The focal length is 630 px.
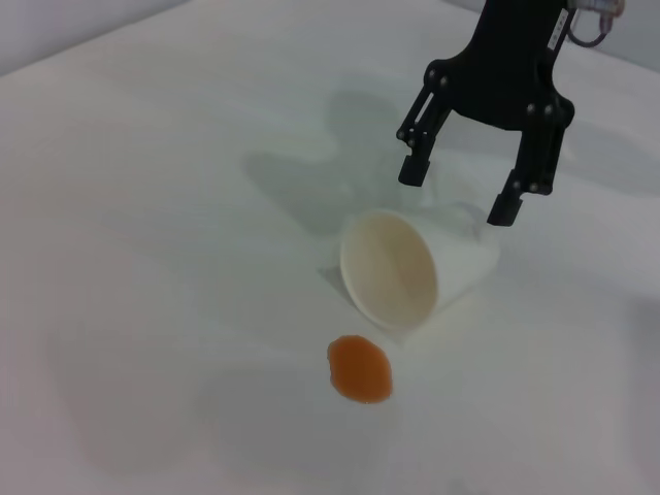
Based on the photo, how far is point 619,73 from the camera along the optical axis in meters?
0.785

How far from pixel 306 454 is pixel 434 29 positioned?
635mm

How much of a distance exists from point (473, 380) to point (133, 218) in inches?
9.30

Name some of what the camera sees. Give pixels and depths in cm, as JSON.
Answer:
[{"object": "stain", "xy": [360, 369], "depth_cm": 34.9}]

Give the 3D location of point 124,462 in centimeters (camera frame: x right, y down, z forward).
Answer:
(-8.9, 9.5, 28.4)

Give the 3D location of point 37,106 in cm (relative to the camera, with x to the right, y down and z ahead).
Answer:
(-22.2, -11.2, 49.4)

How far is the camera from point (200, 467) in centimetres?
28.9

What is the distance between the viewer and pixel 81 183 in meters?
0.432

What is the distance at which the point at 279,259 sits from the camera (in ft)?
1.338

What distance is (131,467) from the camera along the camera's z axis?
0.929ft

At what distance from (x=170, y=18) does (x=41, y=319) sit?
0.439 metres

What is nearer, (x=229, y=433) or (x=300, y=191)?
(x=229, y=433)

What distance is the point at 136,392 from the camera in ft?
1.026

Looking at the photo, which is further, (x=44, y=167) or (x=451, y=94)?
(x=44, y=167)

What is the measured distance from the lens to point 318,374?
34.1cm

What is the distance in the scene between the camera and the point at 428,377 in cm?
35.3

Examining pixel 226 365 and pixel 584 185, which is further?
pixel 584 185

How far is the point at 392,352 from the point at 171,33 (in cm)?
44.2
